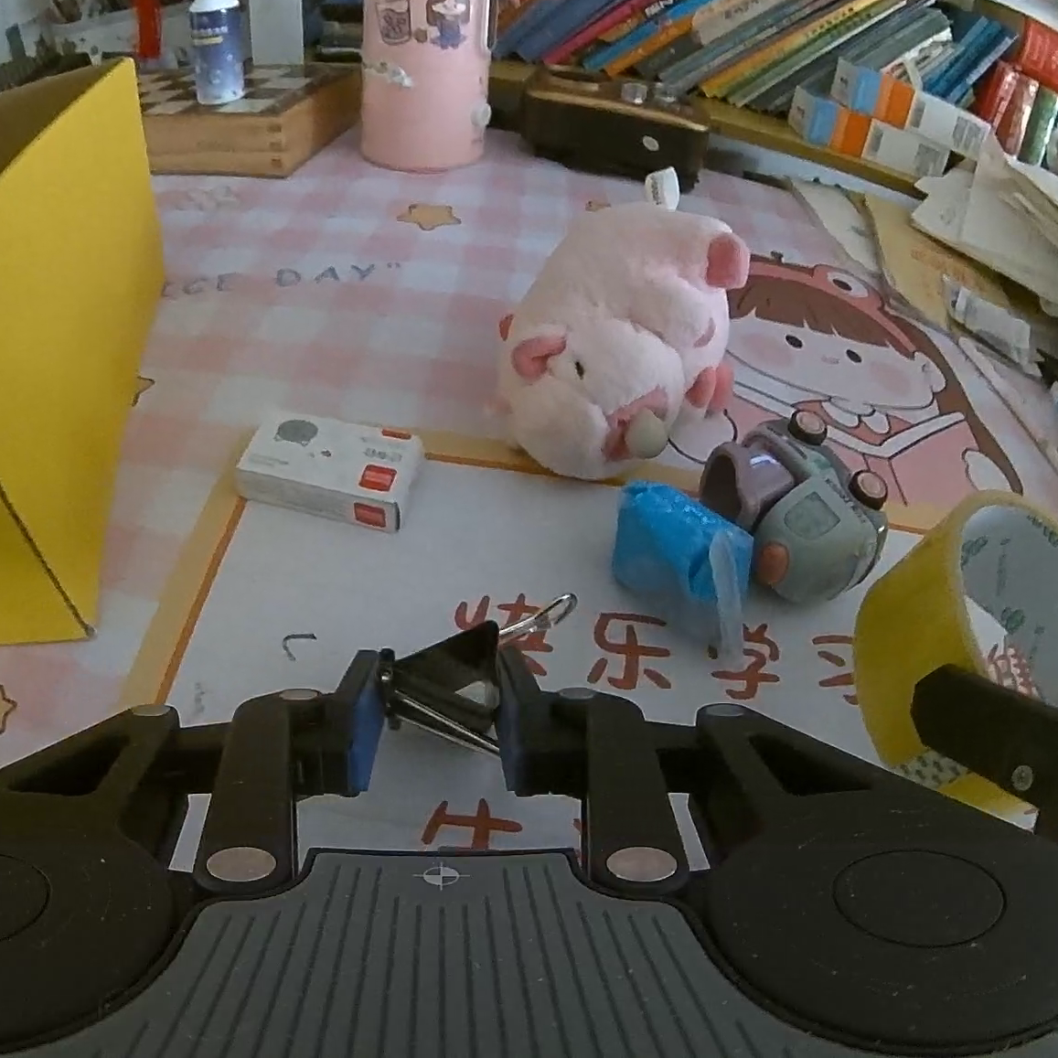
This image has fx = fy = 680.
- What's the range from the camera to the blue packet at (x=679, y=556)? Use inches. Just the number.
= 7.0
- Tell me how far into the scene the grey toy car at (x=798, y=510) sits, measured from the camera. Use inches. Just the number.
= 7.1
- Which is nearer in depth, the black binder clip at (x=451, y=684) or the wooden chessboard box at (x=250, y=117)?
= black binder clip
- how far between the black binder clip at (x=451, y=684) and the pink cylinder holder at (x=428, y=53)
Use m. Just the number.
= 0.370
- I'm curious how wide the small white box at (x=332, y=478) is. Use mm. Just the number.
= 32
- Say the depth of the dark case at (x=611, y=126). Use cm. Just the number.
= 39.8
